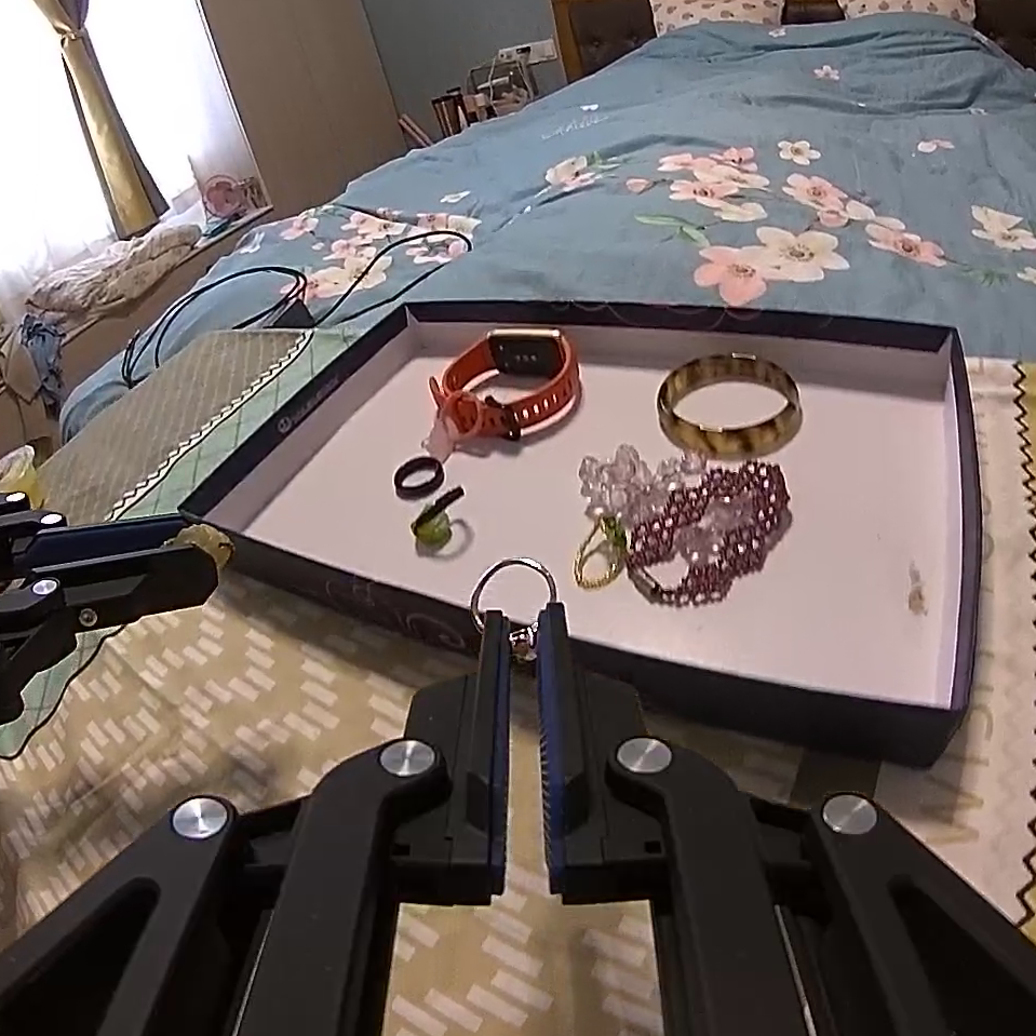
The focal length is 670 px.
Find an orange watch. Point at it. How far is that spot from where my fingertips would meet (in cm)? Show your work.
Where the fingertips would meet: at (522, 650), depth ≈ 12.9 cm
Orange watch: at (546, 355), depth ≈ 32.3 cm
Forward = object depth − fingertip depth = 32.3 − 12.9 = 19.4 cm
Right of the fingertips ≈ 1.3 cm
Down from the fingertips ≈ -9.1 cm
Straight-line distance = √(forward² + right² + down²) = √(19.4² + 1.3² + (-9.1)²) = 21.5 cm
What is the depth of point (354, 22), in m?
2.392
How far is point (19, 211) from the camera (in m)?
1.796
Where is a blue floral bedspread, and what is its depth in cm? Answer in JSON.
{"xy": [870, 165], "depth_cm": 74.0}
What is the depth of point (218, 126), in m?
2.182
